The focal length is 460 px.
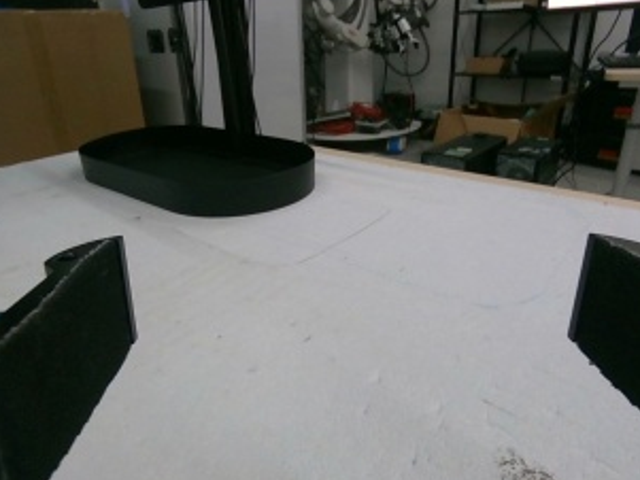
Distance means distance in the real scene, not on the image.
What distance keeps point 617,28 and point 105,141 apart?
2966mm

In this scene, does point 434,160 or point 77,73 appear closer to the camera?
point 434,160

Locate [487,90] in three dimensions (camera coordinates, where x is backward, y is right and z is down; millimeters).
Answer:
(-3106, 1117, -1000)

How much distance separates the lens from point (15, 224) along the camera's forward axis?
1.251 ft

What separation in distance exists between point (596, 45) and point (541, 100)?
0.394 m

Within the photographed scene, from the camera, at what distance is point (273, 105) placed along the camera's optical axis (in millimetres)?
2512

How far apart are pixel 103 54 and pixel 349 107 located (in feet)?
5.973

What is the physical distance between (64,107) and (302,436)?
2071 millimetres

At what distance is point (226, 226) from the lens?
0.362m

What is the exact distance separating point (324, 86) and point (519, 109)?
4.447 ft

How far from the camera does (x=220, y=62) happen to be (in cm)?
49.0

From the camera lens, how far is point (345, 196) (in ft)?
1.359

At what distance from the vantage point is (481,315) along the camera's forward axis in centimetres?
24.3

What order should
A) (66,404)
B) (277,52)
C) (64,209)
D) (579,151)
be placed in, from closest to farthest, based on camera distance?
(66,404)
(64,209)
(277,52)
(579,151)

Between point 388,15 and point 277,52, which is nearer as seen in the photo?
point 277,52

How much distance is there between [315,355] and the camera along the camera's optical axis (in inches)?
8.54

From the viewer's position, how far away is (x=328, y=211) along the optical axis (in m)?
0.383

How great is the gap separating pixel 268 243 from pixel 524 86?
304.7 cm

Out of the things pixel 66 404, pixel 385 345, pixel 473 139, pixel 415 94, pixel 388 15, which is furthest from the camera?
pixel 415 94

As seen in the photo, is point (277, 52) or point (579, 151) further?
point (579, 151)

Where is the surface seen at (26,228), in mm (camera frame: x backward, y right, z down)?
(-374, -245, -10)

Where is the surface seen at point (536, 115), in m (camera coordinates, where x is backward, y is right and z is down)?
(-2.414, 1.117, -0.643)

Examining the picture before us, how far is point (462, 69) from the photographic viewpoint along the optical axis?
127.38 inches
